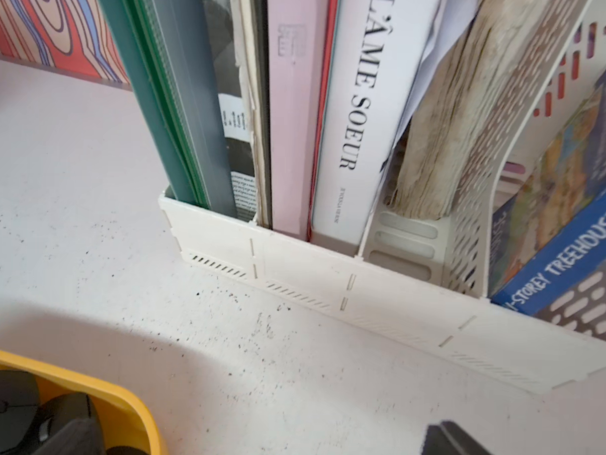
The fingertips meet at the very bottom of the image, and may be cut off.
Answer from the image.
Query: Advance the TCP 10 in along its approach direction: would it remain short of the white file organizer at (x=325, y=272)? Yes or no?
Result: No
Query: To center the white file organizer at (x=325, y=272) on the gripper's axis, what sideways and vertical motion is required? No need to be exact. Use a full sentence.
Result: The in-plane displacement from the gripper axis to the white file organizer at (x=325, y=272) amounts to 0.04 m to the right and 0.05 m down.
